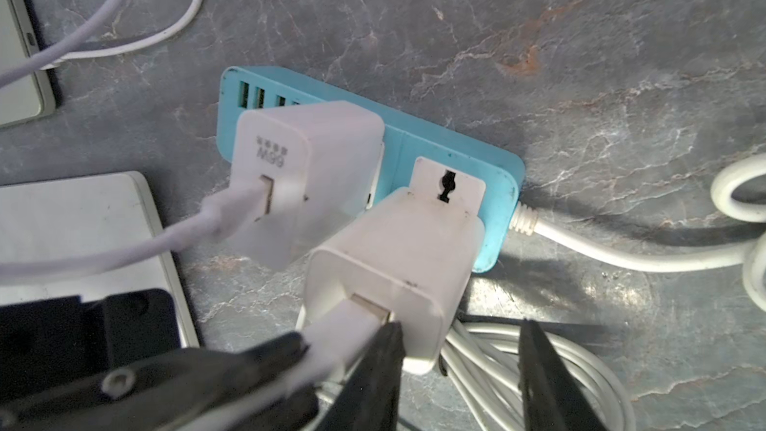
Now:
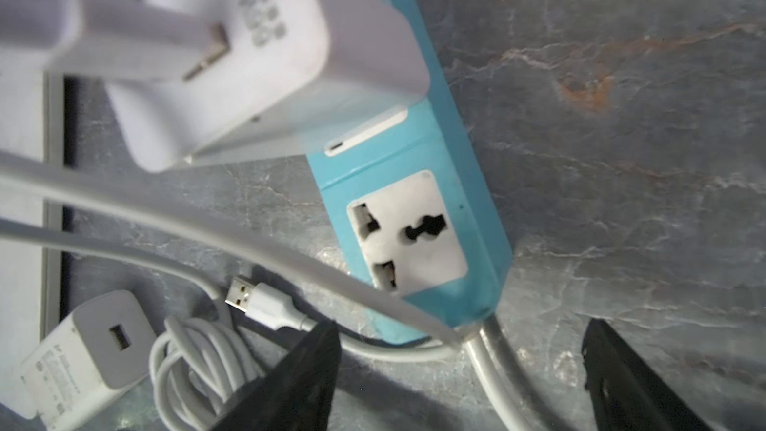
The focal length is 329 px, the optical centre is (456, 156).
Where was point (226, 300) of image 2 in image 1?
hidden
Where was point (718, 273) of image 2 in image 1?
[654, 156]
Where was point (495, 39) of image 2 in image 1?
[445, 49]
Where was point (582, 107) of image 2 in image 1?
[522, 74]
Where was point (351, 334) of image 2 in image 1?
hidden
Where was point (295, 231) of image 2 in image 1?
hidden
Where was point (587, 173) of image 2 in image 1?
[541, 120]
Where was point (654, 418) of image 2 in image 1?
on the gripper
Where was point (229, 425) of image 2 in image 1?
on the gripper
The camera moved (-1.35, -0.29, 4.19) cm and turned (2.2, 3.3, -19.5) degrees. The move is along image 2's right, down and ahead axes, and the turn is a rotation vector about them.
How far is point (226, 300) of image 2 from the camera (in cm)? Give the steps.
Match in image 1: hidden, so can't triangulate
Depth ~ 16.8 cm
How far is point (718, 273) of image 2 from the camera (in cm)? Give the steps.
Match in image 1: (654, 156)
Lens distortion: small
With the camera's turn undone = (654, 156) rotated by (-2.2, -3.3, 19.5) degrees = (617, 229)
Disparity in x = 617 - 718 = -101 px
Pixels from centre = 617 - 456 = 161 px
Depth = (focal length * move right - pixels from centre * move ahead) / disparity = (329 * (-1.35) - 161 * 4.19) / (-101) = (-444.15 - 674.59) / (-101) = -1118.74 / (-101) = 11.1 cm
